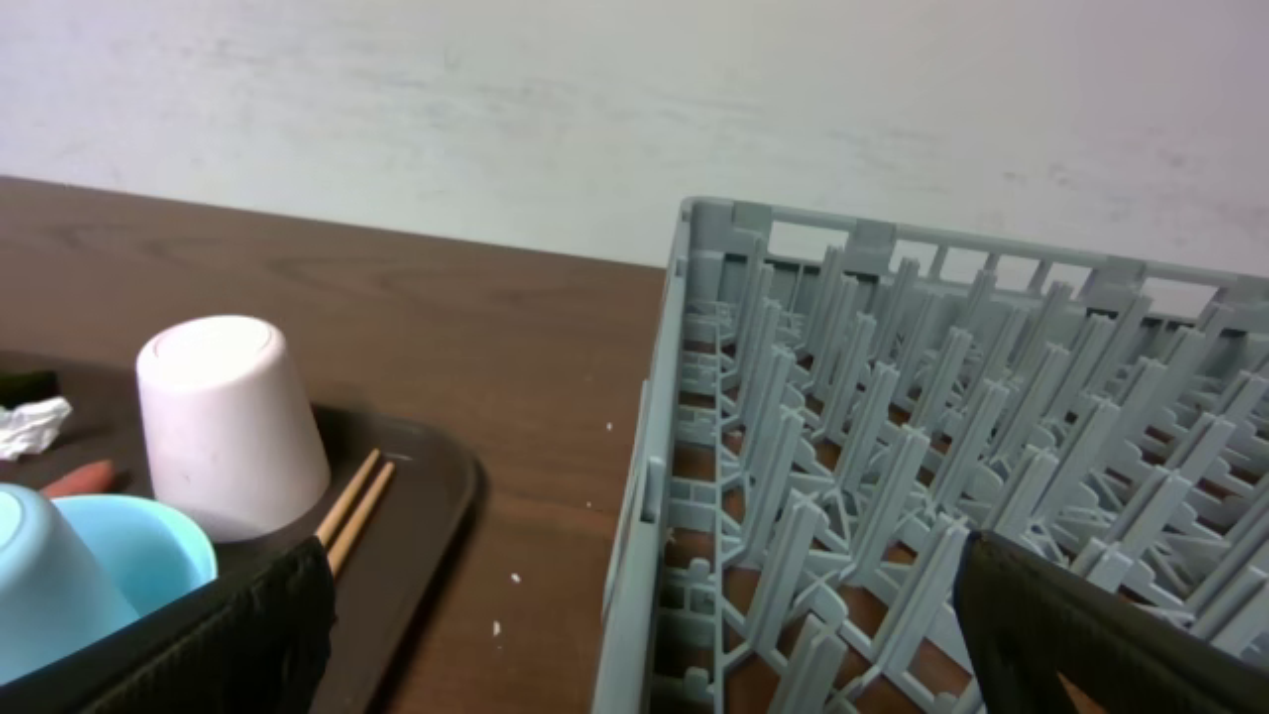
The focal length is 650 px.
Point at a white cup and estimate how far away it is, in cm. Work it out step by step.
Pixel: (240, 469)
Endpoints: (193, 320), (258, 536)
Span in the image = sqrt((258 - 193)**2 + (536 - 320)**2) = 226 px
Actual span ~ 10.2 cm
Distance from the camera = focal length * actual span / span in the image = 650 * 10.2 / 226 = 29.3 cm
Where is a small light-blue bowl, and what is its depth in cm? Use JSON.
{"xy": [147, 544], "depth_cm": 24.2}
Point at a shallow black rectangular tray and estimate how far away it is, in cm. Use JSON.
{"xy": [411, 528], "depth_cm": 31.0}
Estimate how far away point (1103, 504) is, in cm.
37.2
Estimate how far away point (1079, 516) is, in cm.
35.0
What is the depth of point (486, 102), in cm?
55.7
